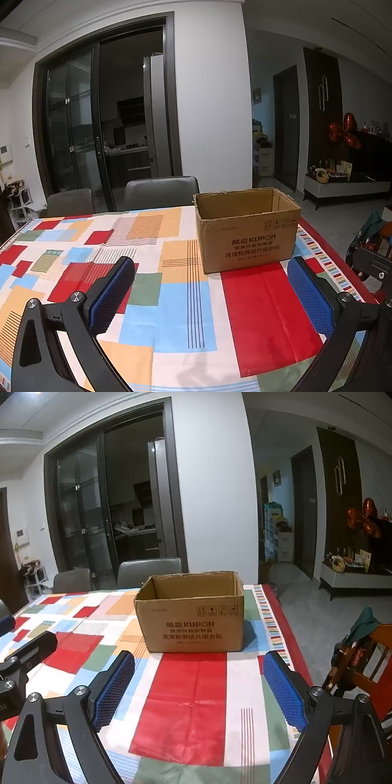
Straight-line distance, point (138, 123) to the open cardboard box located at (248, 241): 381cm.
From the camera's viewpoint, the farther of the open cardboard box located at (248, 241) and the long table located at (62, 241) is the long table.
Seen from the camera, point (189, 95) lies at a depth of 132cm.
